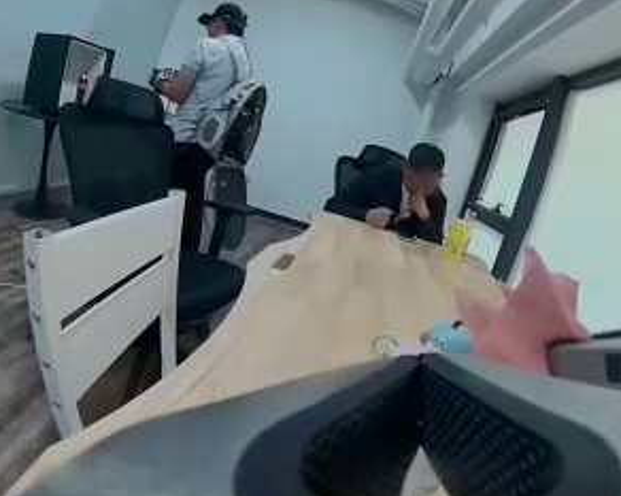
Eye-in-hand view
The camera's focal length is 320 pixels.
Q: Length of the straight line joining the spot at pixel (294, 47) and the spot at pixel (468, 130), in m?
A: Straight line: 2.281 m.
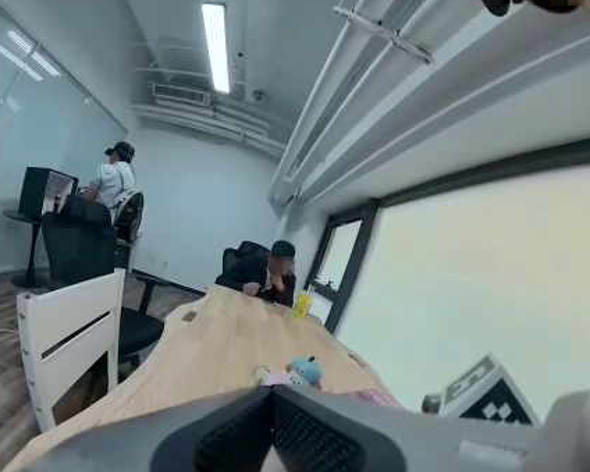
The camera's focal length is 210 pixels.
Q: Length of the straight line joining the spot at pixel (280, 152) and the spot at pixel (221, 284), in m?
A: Straight line: 2.636 m.
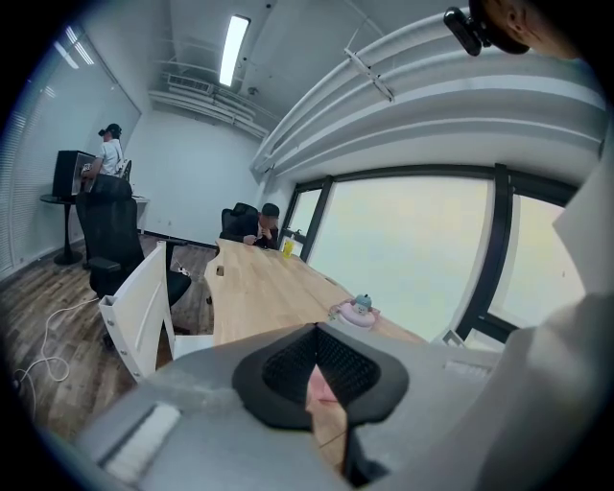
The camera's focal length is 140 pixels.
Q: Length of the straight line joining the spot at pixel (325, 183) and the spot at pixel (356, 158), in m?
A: Straight line: 0.602 m.
